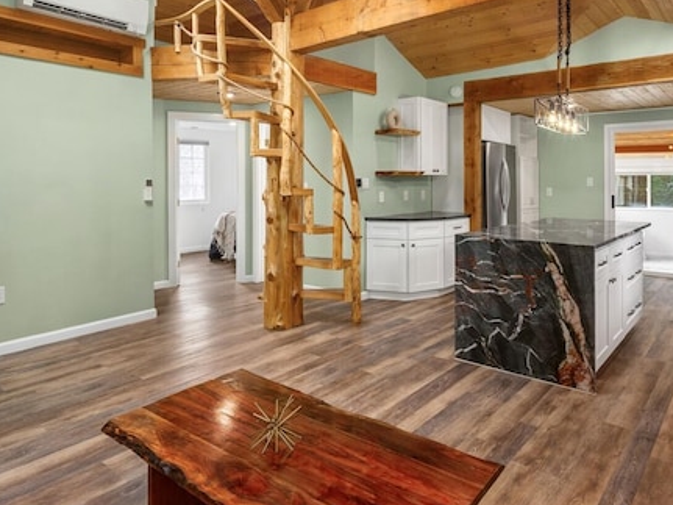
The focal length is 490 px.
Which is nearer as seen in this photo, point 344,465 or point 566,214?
point 344,465

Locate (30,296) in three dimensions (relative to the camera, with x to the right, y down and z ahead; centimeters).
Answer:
(-238, 32, 417)

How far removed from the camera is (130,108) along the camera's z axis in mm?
4591

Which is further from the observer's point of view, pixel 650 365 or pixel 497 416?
pixel 650 365

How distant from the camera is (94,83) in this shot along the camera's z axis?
4.35m

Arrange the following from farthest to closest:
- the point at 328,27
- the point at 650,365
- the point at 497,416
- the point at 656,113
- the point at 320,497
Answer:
1. the point at 656,113
2. the point at 328,27
3. the point at 650,365
4. the point at 497,416
5. the point at 320,497

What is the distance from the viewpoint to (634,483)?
6.88 feet

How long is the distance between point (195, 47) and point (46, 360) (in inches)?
100.0

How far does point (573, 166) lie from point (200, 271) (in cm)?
580

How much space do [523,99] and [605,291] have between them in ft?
11.1

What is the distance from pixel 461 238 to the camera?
3.56 meters

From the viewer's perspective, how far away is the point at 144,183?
187 inches

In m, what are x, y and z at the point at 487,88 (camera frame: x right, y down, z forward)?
(1.86, -2.01, 5.68)

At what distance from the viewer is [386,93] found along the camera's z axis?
5.87 m

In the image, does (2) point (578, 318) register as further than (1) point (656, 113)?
No

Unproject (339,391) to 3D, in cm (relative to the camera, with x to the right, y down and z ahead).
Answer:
(4, 86, 317)

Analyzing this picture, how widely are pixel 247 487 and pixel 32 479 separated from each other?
4.93 feet

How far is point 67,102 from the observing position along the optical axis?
421 centimetres

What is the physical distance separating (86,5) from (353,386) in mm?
3658

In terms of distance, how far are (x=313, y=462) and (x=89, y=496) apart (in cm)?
125

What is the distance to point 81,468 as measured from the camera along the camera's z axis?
2.46 metres

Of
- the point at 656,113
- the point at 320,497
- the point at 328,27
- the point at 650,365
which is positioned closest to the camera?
the point at 320,497

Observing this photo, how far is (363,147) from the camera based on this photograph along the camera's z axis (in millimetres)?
5602
